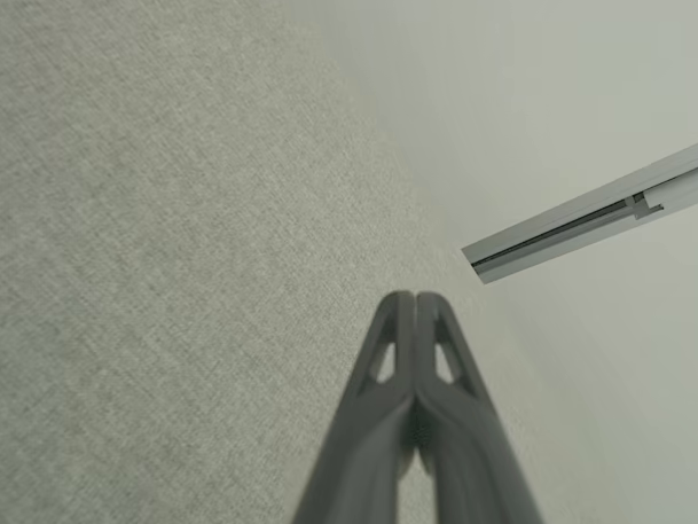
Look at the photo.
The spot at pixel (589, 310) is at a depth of 29 inches.
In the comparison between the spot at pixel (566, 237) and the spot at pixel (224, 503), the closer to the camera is the spot at pixel (224, 503).
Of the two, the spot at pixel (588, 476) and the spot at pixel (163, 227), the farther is the spot at pixel (588, 476).
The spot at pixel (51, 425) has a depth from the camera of 6 inches.
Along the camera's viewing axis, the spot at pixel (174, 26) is 10 inches out.
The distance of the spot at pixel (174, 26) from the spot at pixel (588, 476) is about 17 inches.
